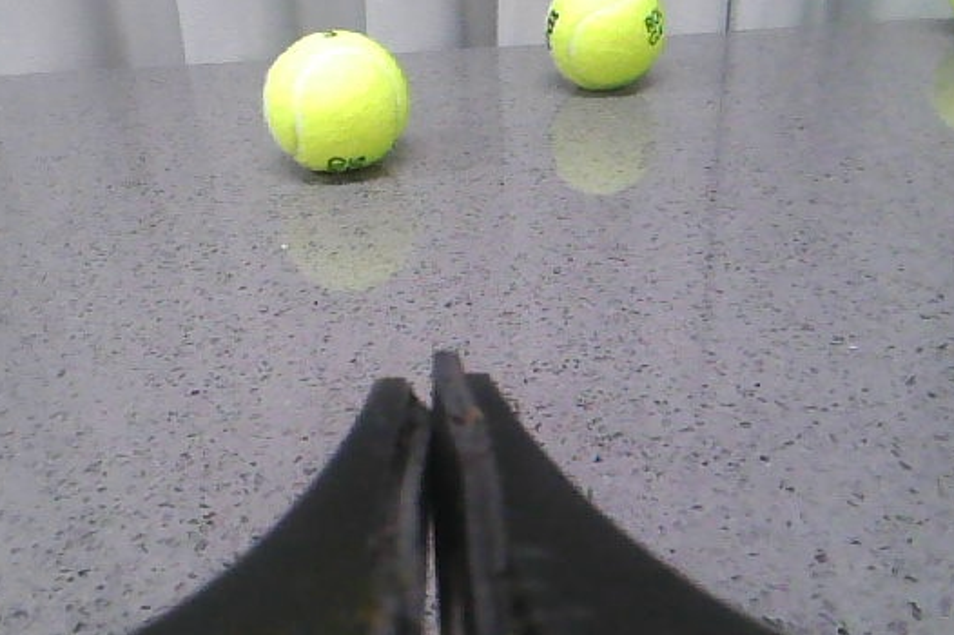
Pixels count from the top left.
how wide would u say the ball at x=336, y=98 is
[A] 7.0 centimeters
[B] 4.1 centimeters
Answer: A
